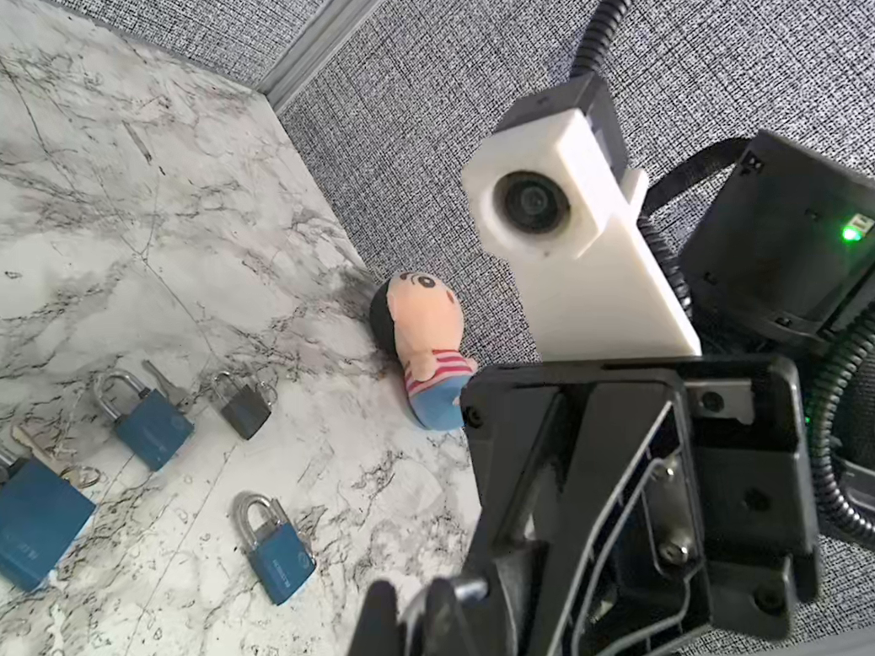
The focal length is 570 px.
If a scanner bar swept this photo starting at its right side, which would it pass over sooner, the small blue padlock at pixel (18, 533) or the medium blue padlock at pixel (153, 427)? The medium blue padlock.
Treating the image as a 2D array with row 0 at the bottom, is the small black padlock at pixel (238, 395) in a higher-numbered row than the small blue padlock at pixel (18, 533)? Yes.
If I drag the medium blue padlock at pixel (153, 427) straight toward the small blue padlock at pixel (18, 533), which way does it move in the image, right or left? Left.
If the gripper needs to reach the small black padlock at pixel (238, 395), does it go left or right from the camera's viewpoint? Left.
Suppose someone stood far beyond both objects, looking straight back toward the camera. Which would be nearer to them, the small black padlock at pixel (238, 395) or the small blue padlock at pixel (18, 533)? The small black padlock.
